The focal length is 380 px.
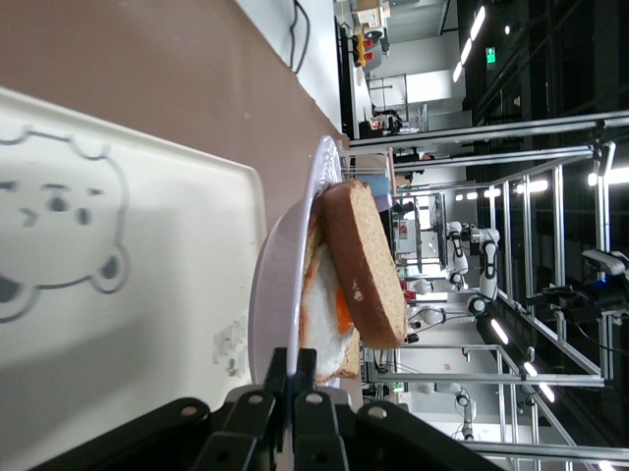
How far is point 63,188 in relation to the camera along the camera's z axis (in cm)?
22.1

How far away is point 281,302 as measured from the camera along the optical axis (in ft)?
0.533

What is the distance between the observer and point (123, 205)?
0.882ft

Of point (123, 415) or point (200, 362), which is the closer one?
point (123, 415)

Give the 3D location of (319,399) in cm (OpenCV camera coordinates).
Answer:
(0.1, 5.0, 11.8)

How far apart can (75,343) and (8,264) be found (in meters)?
0.061

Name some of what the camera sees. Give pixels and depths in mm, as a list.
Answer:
- egg (325, 314): 207 mm

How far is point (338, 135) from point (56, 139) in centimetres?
112.9

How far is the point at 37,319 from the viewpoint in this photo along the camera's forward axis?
7.90 inches

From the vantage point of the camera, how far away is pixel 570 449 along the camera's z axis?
4.310 feet

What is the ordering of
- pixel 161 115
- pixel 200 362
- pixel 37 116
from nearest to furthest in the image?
pixel 37 116, pixel 161 115, pixel 200 362

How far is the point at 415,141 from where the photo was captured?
1.353m

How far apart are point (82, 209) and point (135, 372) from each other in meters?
0.120

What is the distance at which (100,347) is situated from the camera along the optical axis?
0.789 feet

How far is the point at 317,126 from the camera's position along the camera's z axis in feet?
3.205

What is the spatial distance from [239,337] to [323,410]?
13.66 inches

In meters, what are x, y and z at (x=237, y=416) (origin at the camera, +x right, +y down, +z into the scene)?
(-0.023, 0.050, 0.108)

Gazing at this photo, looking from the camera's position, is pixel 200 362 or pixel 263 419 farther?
pixel 200 362
